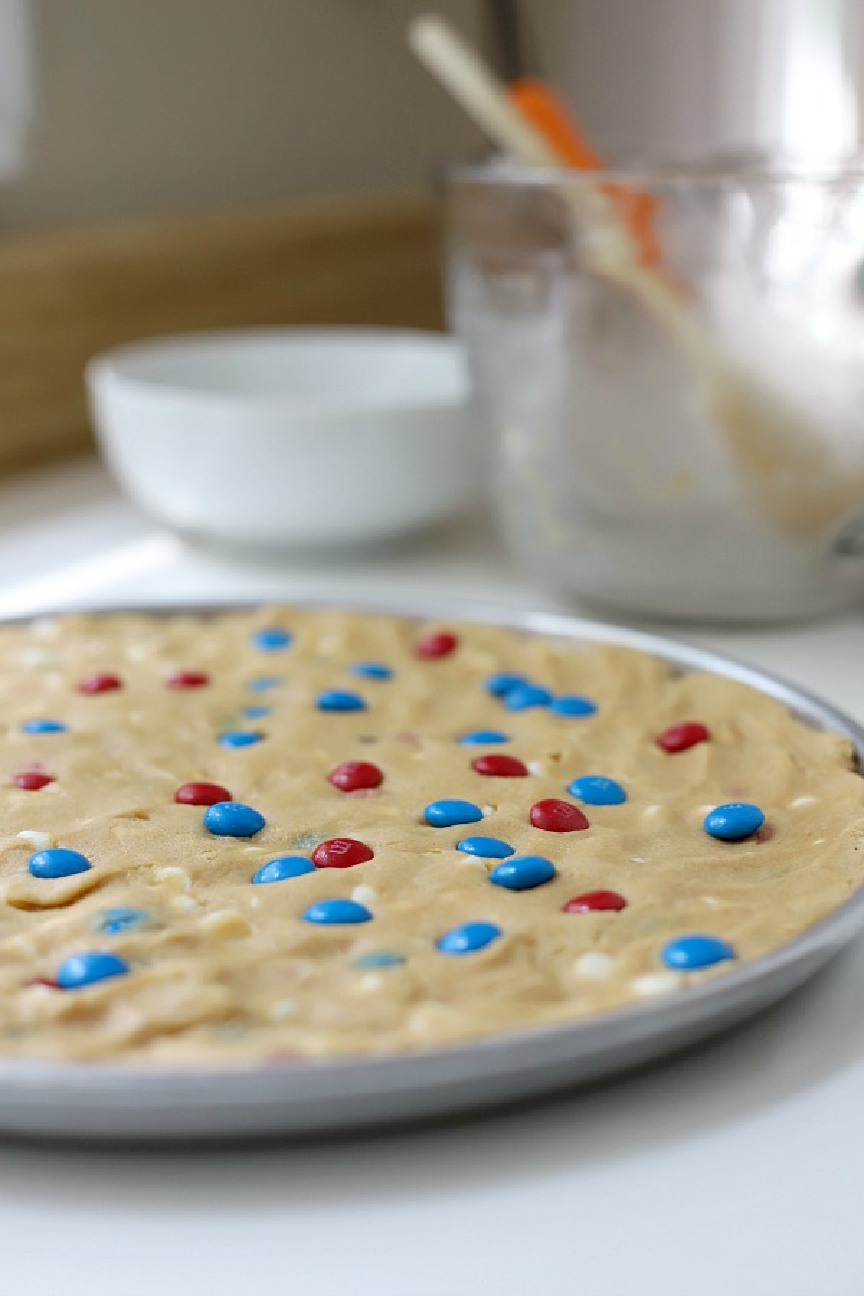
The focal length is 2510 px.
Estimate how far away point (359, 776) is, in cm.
76.0
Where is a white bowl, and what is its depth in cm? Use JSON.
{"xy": [290, 432], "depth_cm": 95.4}
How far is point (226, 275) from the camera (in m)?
1.217
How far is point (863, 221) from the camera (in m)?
0.867
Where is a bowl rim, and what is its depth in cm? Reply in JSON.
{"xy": [282, 402], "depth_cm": 108.2}
